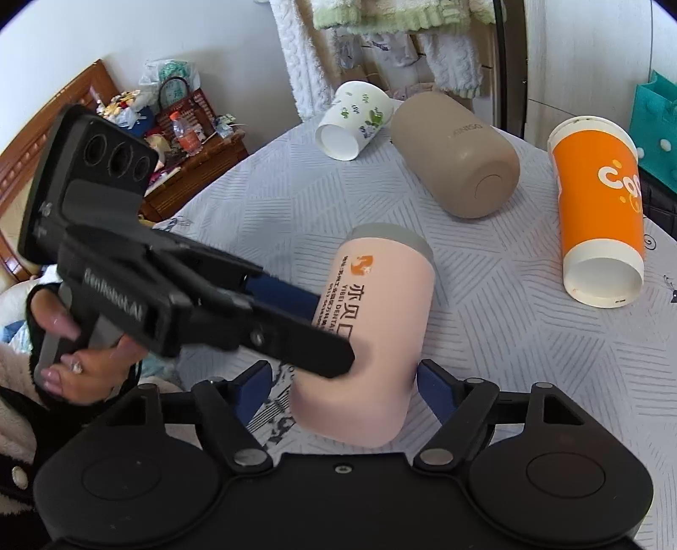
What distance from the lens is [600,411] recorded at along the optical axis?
136 mm

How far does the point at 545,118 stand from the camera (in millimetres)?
678

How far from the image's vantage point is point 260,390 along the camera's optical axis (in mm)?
117

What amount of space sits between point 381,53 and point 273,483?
4.649 feet

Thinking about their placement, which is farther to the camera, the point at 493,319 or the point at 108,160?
the point at 493,319

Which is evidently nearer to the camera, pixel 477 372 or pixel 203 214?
pixel 477 372

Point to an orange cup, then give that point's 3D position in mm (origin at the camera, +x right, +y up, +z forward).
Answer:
(596, 207), at (162, 56, 147)

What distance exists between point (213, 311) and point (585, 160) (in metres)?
0.249

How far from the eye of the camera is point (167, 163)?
3.017 feet

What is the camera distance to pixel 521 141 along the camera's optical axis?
0.283 meters

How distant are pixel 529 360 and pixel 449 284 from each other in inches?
3.05

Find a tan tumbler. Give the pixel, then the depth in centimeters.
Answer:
(456, 152), 19.4 centimeters

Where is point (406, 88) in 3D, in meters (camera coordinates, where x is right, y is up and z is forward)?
(0.235, 0.761, 0.962)

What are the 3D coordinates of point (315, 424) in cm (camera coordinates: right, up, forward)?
(-1.2, -5.5, 12.6)

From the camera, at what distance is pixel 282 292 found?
0.669ft

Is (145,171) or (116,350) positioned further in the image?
(145,171)

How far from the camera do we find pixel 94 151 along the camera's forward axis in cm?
11.1

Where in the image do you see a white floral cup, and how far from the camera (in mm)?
(355, 119), 290 mm

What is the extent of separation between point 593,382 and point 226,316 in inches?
8.23

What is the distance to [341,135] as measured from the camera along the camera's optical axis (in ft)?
0.980
